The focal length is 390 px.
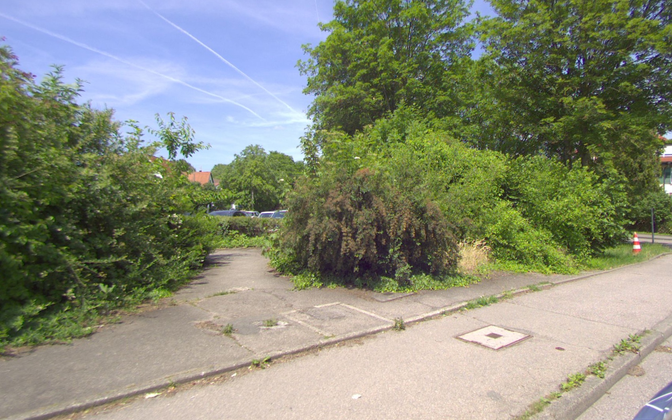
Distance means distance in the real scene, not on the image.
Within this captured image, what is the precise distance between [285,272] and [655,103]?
19.4 meters

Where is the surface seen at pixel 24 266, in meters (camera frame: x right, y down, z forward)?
(-3.59, 0.62, 4.59)

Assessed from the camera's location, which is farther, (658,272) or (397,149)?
(397,149)

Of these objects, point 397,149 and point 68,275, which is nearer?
point 68,275

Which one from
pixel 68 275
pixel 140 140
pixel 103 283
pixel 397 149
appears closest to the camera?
pixel 68 275

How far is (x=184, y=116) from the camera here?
33.9ft

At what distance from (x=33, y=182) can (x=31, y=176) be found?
0.28 m

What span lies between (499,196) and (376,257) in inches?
261

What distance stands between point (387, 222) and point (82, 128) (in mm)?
4905

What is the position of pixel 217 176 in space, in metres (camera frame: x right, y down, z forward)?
(-22.47, -6.05, 75.11)

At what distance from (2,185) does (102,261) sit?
1649mm

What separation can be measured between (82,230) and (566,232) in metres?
10.5

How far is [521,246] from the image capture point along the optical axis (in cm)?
867

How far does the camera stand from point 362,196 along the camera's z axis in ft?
20.2

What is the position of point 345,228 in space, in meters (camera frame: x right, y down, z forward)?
(0.15, 0.26, 5.86)

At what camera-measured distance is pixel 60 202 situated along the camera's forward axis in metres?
5.29

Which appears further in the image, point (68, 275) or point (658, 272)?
point (658, 272)

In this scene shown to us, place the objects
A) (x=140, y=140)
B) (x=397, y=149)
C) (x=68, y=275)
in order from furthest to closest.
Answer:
(x=397, y=149) > (x=140, y=140) > (x=68, y=275)

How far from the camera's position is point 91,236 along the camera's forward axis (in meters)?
5.72

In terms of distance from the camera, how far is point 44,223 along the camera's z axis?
16.6 feet

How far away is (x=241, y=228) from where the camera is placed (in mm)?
15801

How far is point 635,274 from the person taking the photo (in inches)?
335

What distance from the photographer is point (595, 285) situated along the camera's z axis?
280 inches
